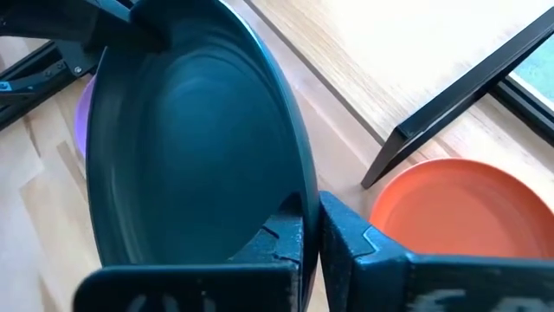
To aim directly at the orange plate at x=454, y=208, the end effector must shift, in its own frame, down.
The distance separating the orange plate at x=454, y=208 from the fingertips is 285 millimeters.
